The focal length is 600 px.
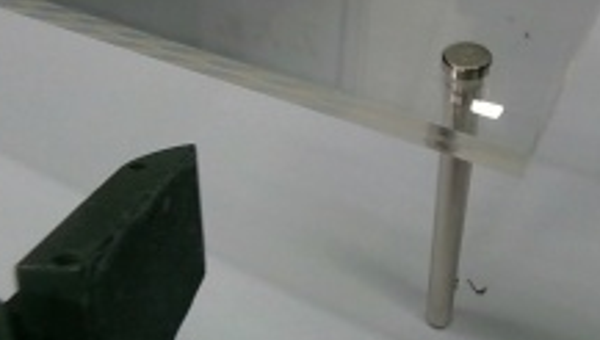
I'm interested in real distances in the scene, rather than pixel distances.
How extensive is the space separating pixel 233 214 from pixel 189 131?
3.4 centimetres

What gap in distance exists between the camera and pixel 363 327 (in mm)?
138

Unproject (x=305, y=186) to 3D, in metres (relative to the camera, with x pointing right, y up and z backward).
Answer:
(0.002, -0.004, -0.162)

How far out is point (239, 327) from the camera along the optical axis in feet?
0.475

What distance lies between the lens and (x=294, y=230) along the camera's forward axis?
0.510 feet

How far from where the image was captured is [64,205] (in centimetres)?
17.6

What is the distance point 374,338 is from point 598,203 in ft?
0.207

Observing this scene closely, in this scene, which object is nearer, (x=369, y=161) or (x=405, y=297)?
(x=405, y=297)

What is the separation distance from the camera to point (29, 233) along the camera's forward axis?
0.174 metres

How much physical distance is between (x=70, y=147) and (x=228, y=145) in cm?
5.0

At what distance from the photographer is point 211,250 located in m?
0.158

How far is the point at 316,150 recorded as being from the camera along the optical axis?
0.548ft

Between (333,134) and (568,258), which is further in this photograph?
(333,134)

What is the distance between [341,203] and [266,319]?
3.4cm

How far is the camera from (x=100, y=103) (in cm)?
19.6

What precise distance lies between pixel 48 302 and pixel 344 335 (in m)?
0.083

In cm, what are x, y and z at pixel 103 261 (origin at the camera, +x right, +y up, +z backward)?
(-2.1, -1.0, -6.9)

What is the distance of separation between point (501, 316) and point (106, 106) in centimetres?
13.4

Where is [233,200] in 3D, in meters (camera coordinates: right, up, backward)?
(-0.017, -0.008, -0.165)

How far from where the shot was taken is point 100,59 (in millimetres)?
207
